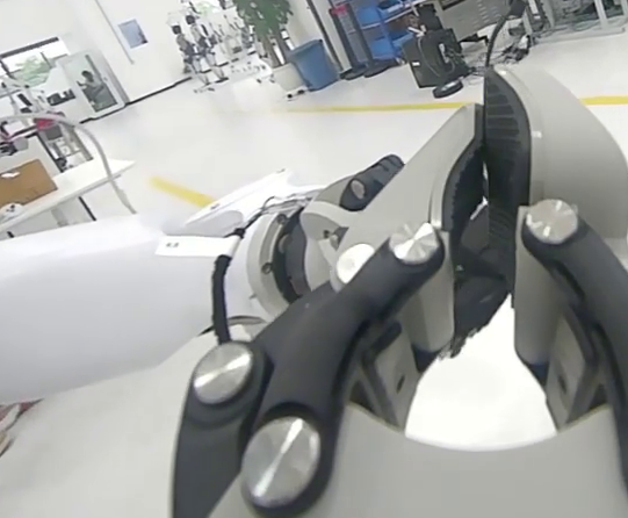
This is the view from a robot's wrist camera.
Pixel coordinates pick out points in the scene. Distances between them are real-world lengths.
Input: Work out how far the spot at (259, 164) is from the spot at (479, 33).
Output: about 192 centimetres
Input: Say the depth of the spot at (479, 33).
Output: about 368 centimetres
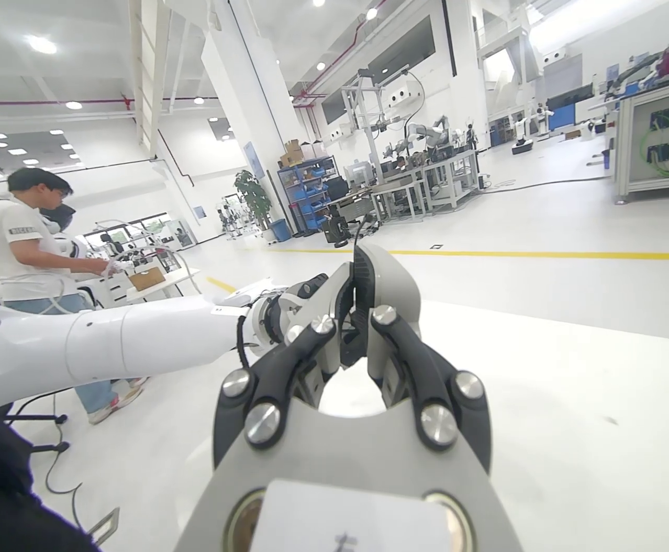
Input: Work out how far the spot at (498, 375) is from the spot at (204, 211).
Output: about 774 centimetres
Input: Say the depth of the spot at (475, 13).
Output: about 422 centimetres
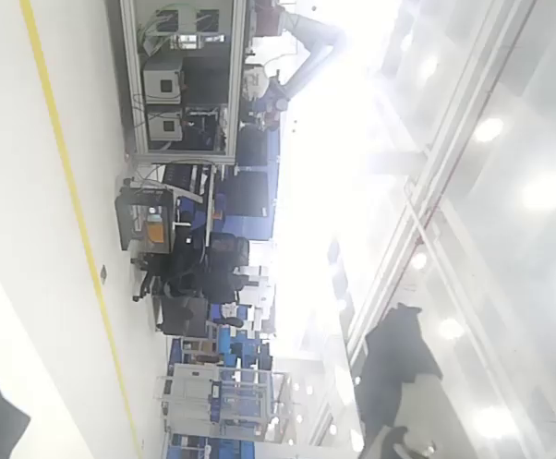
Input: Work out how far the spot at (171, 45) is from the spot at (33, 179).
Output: about 178 centimetres
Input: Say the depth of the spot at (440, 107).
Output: about 737 centimetres
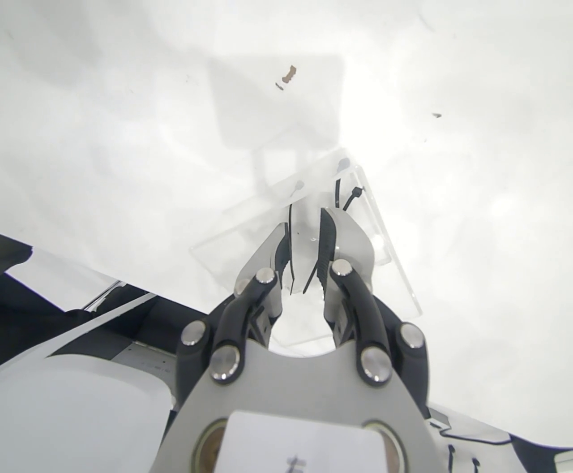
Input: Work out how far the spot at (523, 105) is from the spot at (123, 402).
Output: about 37 centimetres
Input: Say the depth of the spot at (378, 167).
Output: about 11 centimetres
